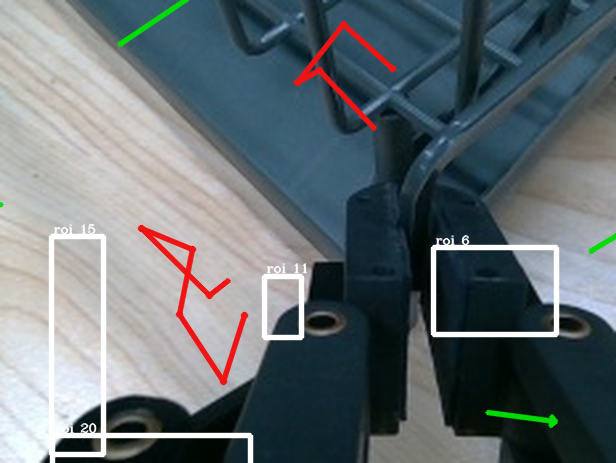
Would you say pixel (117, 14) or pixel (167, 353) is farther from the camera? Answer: pixel (117, 14)
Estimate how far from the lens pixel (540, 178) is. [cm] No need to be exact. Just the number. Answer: 14
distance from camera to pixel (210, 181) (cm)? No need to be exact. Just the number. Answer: 15
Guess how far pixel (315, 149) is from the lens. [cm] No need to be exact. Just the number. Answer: 12
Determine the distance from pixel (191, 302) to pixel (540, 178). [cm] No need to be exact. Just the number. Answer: 9
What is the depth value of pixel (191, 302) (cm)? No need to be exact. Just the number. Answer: 14
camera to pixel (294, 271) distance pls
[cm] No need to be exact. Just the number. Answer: 14
